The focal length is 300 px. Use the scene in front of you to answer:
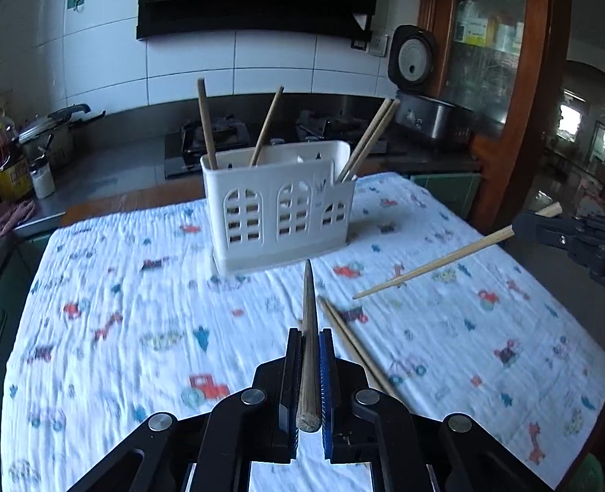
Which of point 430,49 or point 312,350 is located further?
point 430,49

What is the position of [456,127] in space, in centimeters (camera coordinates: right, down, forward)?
(57.6, -45.6, 96.4)

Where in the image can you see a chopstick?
(309, 327)

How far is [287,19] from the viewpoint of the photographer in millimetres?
870

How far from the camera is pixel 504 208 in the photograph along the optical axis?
3.396ft

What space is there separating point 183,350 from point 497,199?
3.925 ft

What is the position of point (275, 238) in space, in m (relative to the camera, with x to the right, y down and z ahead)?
(-0.034, -0.010, 0.372)

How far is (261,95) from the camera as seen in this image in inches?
41.46

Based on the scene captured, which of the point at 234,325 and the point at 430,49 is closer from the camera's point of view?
the point at 234,325

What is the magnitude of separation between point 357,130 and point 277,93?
72.2 centimetres

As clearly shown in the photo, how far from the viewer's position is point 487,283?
38.8 centimetres

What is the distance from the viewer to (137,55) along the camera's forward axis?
2.567 ft

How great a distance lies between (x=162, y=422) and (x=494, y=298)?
43.4 cm

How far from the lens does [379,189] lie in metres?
0.621

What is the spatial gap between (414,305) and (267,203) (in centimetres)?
21.6

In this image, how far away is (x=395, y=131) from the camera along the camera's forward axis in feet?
3.831

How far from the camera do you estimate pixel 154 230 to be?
0.452 meters

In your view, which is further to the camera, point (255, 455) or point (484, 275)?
point (484, 275)
